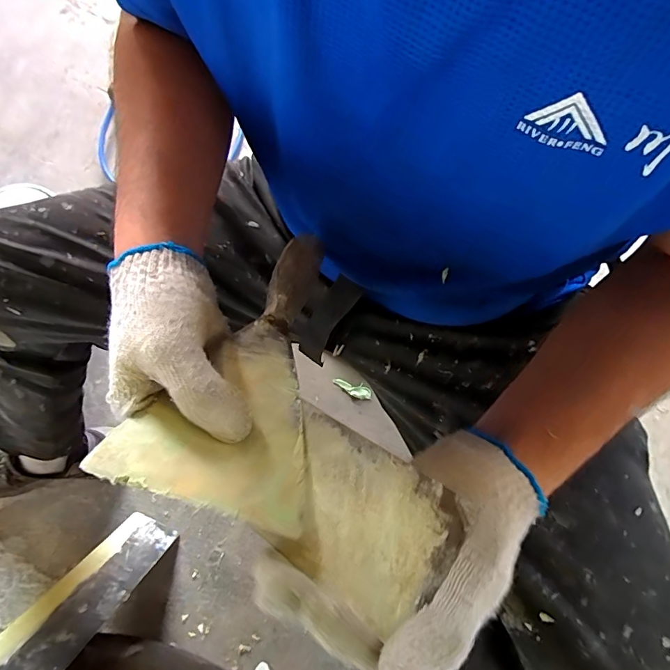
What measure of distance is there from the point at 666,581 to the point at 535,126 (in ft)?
1.026

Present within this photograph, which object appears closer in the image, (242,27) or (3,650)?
(242,27)

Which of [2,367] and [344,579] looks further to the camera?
[2,367]

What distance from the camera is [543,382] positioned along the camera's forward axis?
266mm

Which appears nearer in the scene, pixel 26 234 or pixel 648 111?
pixel 648 111

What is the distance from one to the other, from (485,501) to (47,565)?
0.847 metres

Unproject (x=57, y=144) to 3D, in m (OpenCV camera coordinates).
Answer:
(-0.597, -0.410, 0.909)

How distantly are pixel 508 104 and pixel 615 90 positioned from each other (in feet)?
0.126

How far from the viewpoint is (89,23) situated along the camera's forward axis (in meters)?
1.007

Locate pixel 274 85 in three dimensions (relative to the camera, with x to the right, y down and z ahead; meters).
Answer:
(-0.037, -0.150, 0.253)

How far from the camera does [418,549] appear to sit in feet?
0.661

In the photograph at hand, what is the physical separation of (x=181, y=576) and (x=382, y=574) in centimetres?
66.6

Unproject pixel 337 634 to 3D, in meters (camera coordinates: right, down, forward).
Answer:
(0.001, 0.126, 0.178)

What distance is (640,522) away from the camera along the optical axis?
0.999 feet

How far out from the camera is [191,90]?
0.319 m

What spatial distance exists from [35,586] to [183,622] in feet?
0.874

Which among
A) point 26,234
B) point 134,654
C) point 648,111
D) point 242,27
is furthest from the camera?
point 134,654

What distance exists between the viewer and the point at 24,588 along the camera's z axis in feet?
2.386

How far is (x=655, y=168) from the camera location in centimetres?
17.5

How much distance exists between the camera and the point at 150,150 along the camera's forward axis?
0.281 m

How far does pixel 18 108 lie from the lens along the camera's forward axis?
965 mm

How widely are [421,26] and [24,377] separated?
1.720 feet

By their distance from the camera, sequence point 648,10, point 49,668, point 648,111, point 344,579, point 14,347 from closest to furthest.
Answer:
point 648,10, point 648,111, point 344,579, point 14,347, point 49,668
